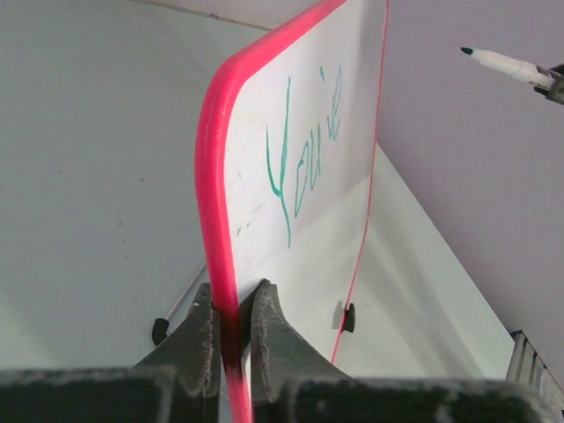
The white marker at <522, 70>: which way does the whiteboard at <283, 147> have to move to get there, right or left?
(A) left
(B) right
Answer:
(B) right
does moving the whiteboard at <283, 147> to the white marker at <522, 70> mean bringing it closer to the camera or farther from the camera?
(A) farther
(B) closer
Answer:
(A) farther
